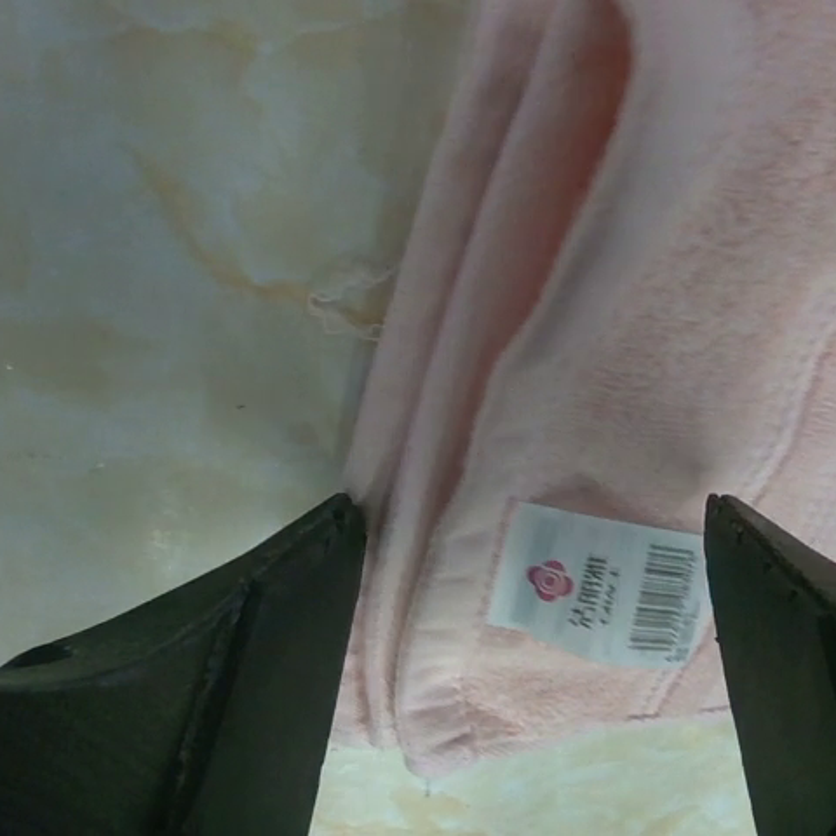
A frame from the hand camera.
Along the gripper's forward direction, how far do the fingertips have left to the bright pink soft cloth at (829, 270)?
around 34 mm
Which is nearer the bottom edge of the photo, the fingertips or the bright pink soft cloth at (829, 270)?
the fingertips
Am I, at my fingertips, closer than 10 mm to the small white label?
no
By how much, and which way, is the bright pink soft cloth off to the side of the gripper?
58 mm right
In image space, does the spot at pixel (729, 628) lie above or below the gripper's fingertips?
below
